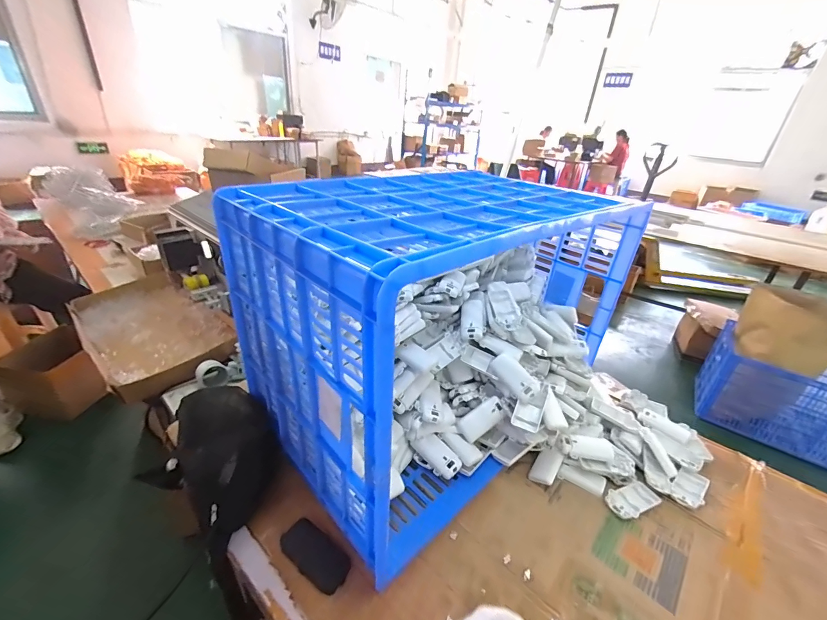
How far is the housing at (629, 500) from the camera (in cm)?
63.5
